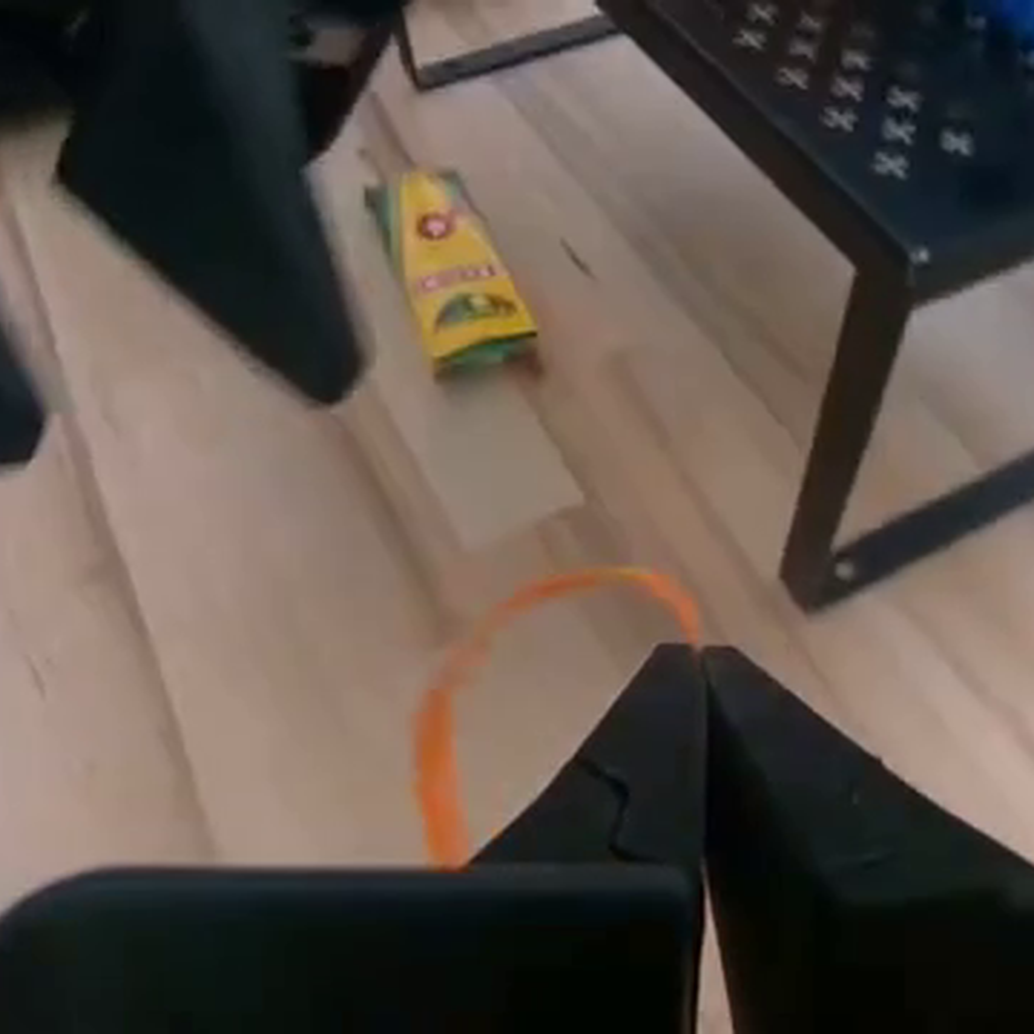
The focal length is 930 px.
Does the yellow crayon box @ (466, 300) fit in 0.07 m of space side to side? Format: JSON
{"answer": true}
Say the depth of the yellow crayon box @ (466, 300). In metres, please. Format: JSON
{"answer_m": 0.323}
